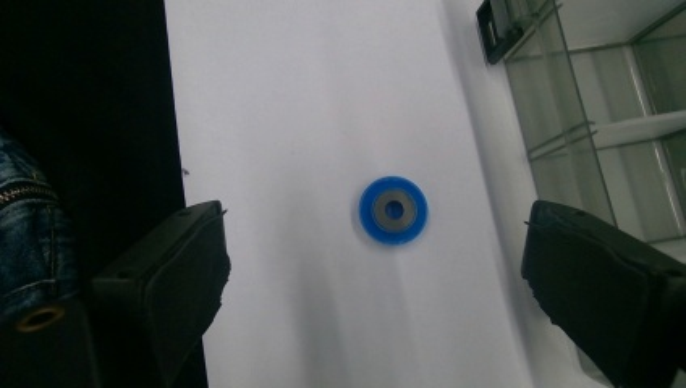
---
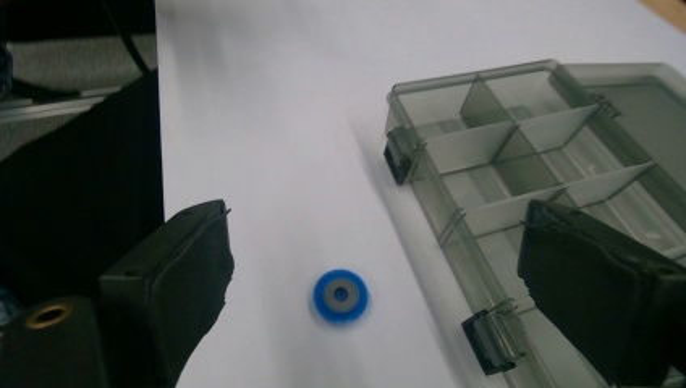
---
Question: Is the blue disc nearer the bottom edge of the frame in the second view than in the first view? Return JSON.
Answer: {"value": "yes"}

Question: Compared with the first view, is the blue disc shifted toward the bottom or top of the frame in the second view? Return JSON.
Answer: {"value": "bottom"}

